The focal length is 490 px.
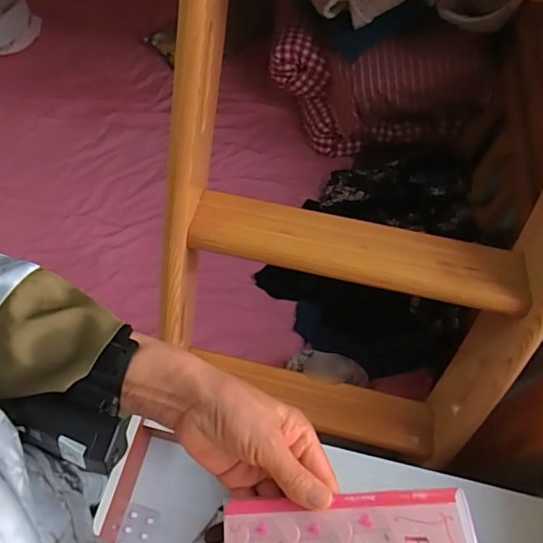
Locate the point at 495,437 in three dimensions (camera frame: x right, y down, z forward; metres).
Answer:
(0.311, 0.232, 0.715)

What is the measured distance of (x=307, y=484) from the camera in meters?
0.331

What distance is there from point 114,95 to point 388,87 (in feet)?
2.282

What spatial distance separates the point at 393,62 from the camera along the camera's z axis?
3.590 ft

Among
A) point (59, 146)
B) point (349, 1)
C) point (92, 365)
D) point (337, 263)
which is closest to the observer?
point (92, 365)

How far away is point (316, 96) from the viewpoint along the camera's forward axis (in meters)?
1.184

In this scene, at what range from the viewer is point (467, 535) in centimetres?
31.9

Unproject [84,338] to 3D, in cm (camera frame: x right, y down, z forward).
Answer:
(-12.9, 4.6, 32.8)

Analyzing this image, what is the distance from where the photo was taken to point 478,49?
1.049m

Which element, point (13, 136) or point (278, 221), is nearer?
point (278, 221)

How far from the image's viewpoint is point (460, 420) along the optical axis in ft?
2.073

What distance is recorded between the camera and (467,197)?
1.037 metres

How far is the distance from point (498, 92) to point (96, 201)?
894 mm

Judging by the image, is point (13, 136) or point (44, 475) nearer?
point (44, 475)

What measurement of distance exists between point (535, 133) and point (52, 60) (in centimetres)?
125.6

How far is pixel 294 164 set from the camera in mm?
1183

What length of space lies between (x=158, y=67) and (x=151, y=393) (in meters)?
1.150

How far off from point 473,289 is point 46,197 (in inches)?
38.31

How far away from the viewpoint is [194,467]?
673 mm

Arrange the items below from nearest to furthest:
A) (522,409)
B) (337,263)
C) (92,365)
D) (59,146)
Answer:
(92,365) < (337,263) < (522,409) < (59,146)

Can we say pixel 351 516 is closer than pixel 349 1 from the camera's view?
Yes

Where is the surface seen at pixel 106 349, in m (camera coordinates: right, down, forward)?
(-0.114, 0.053, 0.329)

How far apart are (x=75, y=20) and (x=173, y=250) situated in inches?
46.21
